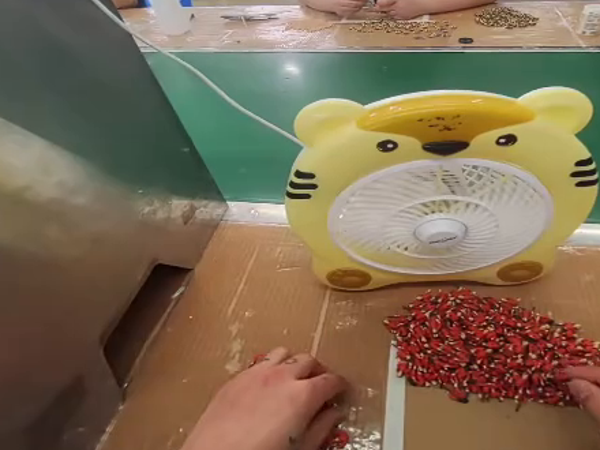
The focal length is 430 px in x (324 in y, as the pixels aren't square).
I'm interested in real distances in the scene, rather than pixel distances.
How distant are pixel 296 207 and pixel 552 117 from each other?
0.692 feet

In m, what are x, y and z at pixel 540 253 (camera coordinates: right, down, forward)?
(0.224, 0.036, 0.393)

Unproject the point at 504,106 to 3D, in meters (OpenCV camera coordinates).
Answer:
(0.133, -0.099, 0.250)

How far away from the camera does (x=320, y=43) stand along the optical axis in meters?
0.95

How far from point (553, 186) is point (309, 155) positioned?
18.8cm

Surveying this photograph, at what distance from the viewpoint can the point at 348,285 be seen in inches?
17.84

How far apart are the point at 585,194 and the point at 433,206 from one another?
0.12 m

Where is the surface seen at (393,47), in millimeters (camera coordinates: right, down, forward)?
(211, -533, 877)

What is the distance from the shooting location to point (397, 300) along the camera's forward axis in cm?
47.3

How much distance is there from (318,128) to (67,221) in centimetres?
20.2

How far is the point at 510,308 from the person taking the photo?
17.07 inches

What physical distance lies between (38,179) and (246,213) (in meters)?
0.31

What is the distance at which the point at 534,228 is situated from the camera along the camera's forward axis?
350 mm

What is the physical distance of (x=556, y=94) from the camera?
0.25 meters

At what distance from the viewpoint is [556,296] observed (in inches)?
17.28

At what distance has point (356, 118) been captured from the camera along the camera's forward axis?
0.28 m

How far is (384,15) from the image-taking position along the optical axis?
0.98 m
